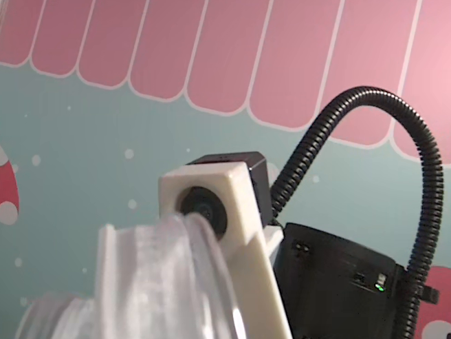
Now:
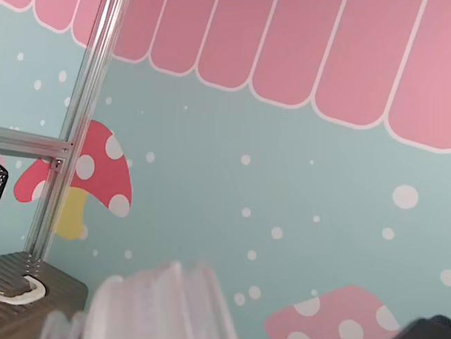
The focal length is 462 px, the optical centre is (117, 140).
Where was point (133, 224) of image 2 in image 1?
[22, 230]
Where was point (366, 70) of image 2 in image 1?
[228, 63]
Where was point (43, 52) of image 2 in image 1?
out of view
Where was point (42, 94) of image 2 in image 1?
out of view
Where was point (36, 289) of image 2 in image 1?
out of view
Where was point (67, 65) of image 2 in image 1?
out of view
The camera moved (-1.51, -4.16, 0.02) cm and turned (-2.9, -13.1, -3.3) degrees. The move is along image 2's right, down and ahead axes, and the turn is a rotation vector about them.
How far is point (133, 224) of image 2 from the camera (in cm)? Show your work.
In image 1: (22, 230)
Lens distortion: small, but non-square pixels can throw off triangulation
Depth ≈ 86.7 cm
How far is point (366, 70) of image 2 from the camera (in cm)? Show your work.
In image 1: (228, 63)
Lens distortion: small, but non-square pixels can throw off triangulation
Depth ≈ 69.5 cm
